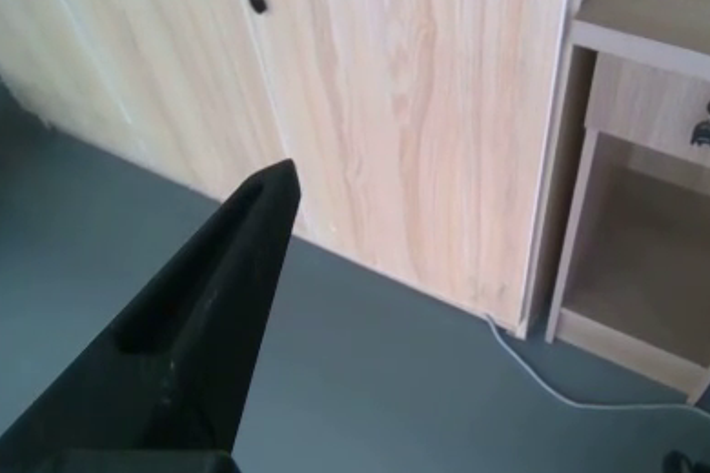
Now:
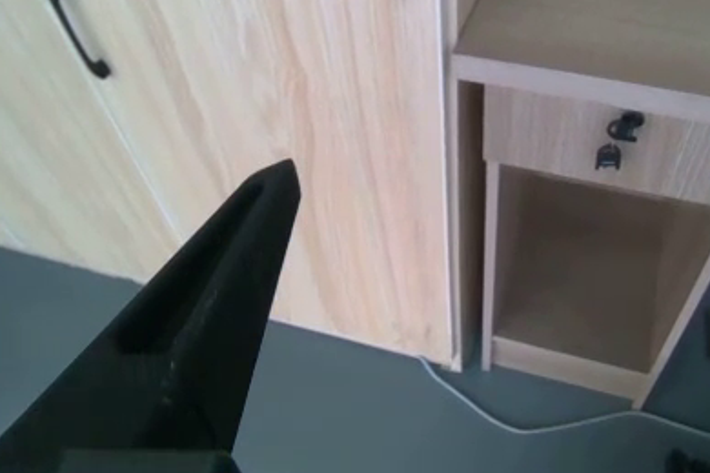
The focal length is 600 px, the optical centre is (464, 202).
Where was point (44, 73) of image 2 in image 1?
[210, 5]
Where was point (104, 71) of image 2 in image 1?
[261, 8]
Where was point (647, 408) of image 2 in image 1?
[701, 405]
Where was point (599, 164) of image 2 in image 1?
[695, 140]
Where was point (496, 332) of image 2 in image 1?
[565, 304]
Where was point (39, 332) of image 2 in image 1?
[157, 241]
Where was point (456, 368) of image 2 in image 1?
[520, 335]
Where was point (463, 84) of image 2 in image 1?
[578, 50]
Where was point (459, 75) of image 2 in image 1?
[576, 40]
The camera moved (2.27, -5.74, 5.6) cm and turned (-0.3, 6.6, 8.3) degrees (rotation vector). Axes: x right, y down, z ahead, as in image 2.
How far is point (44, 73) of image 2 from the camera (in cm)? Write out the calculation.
Match in image 1: (210, 5)
Lens distortion: small
With the camera's turn undone = (210, 5) rotated by (0.3, -6.6, -8.3) degrees = (95, 36)
Shift in x = 95 - 44 = 51 px
Pixels from centre = 95 - 464 = -369 px
Depth = (focal length * move right - pixels from centre * move ahead) / shift = (600 * 2.27 - (-369) * 5.6) / 51 = (1362 - (-2066.4)) / 51 = 3428.4 / 51 = 67.2 cm
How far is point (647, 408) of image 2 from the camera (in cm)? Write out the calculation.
Match in image 1: (701, 405)
Lens distortion: small
With the camera's turn undone = (701, 405) rotated by (0.3, -6.6, -8.3) degrees = (649, 364)
Shift in y = 364 - 408 = -44 px
Pixels from centre = 364 - 202 = 162 px
Depth = (focal length * move down - pixels from centre * move ahead) / shift = (600 * (-5.74) - 162 * 5.6) / (-44) = (-3444 - 907.2) / (-44) = -4351.2 / (-44) = 98.9 cm
